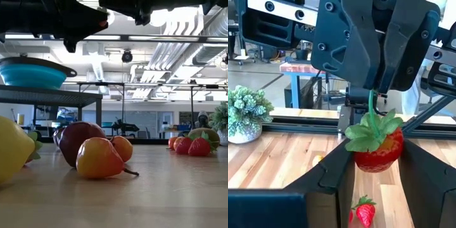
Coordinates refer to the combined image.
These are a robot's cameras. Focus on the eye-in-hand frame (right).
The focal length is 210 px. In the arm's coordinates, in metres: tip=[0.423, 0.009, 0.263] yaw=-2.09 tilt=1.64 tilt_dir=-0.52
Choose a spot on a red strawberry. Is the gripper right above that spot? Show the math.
Red strawberry: pixel (378, 152)
Where the gripper would land: (376, 151)
Error right in the image ~ -0.001 m
Error up in the image ~ -0.012 m
Image right, in the arm's axes = (cos(yaw), sin(yaw)) = (cos(-2.09), sin(-2.09)) = (-0.496, -0.868)
Image up, in the arm's axes = (-sin(yaw), cos(yaw)) = (0.868, -0.496)
Move = error right * image right + error up * image up = -0.001 * (-0.496, -0.868) + (-0.012) * (0.868, -0.496) = (-0.010, 0.007) m
Goal = tip + move = (0.423, 0.009) + (-0.010, 0.007) = (0.413, 0.016) m
Length of the move = sqrt((-0.010)**2 + 0.007**2) = 0.012 m
Lined up (within 0.02 m)? 0.012 < 0.02, so yes
